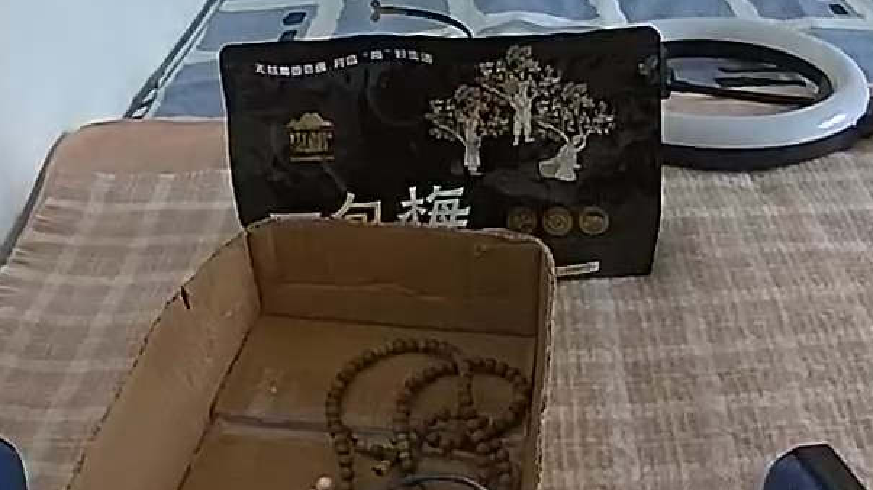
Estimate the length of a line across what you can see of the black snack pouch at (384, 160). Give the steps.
Real size ≈ 23.5 cm
Opposite edges: (230, 166), (659, 150)
Size in pixels = √((659 − 230)² + (166 − 150)²) = 429 px
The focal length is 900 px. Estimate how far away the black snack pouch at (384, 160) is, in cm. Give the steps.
Distance from the camera = focal length × real size ÷ size in pixels = 900 × 23.5 ÷ 429 = 49.3 cm
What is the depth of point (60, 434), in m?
0.433
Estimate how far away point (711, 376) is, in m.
0.425
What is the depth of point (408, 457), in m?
0.393
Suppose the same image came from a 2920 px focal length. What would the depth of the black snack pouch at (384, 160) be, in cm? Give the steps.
Distance from the camera = focal length × real size ÷ size in pixels = 2920 × 23.5 ÷ 429 = 160.0 cm
